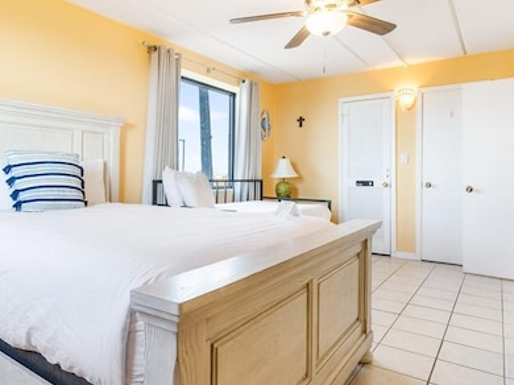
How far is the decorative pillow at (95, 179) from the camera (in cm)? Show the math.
Edges: (93, 159), (98, 204)
Actual span ≈ 33.6 cm
Span in the image = √((98 − 93)² + (204 − 159)²) = 45 px
Focal length ≈ 380 px
Distance = focal length × actual span ÷ span in the image = 380 × 33.6 ÷ 45 = 283.7 cm
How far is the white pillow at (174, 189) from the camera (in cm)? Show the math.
Edges: (170, 168), (174, 207)
Actual span ≈ 36.8 cm
Span in the image = √((174 − 170)² + (207 − 168)²) = 39 px
Distance = focal length × actual span ÷ span in the image = 380 × 36.8 ÷ 39 = 358.6 cm
